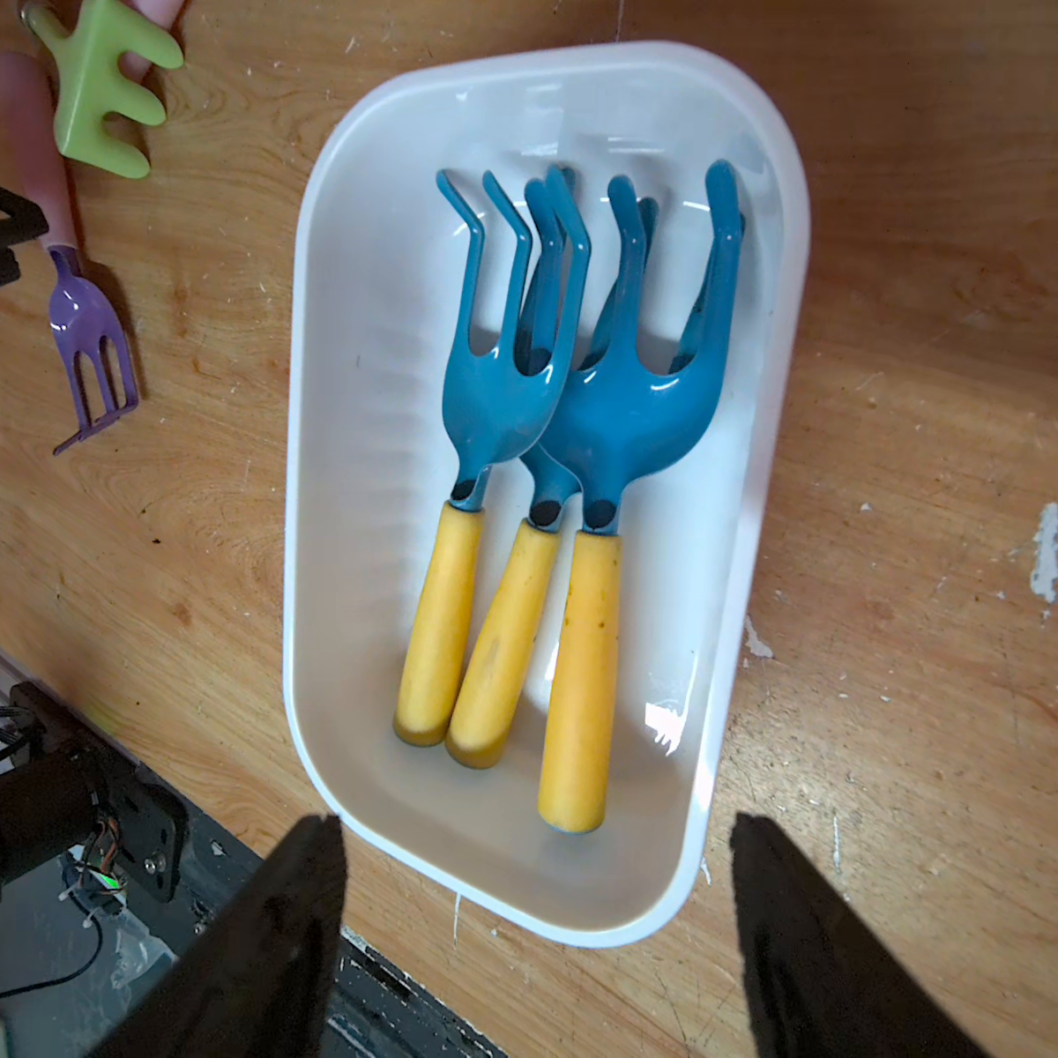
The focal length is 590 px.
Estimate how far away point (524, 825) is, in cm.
23.0
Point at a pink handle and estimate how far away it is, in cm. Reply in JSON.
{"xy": [16, 75], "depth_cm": 34.0}
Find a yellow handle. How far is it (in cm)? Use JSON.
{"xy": [586, 666], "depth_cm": 21.0}
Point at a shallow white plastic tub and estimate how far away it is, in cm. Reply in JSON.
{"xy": [639, 112], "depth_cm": 16.7}
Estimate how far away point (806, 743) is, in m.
0.215
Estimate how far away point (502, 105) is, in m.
0.179
